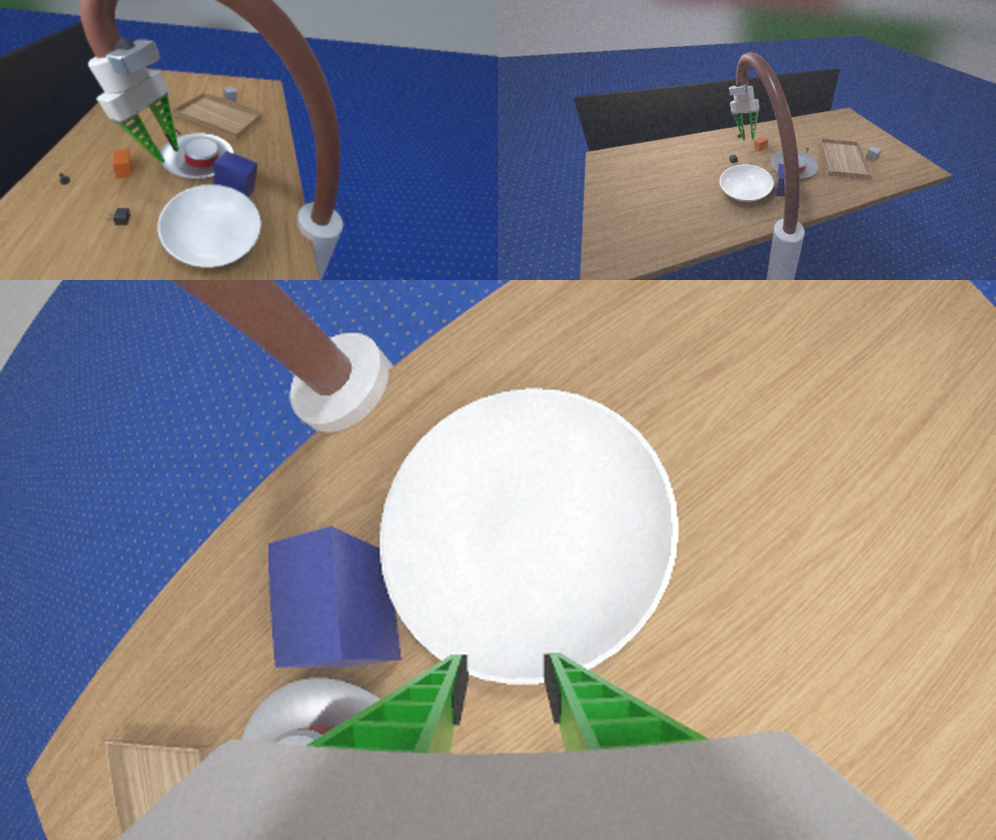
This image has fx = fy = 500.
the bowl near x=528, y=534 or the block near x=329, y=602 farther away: The bowl.
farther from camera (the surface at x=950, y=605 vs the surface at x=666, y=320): The surface at x=666, y=320.
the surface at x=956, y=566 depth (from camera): 25.1 centimetres.
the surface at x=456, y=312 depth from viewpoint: 129.7 centimetres.
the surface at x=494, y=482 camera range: 34.3 centimetres.
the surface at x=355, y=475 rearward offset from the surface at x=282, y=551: 9.0 centimetres.
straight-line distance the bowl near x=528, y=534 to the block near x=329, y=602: 13.6 centimetres.
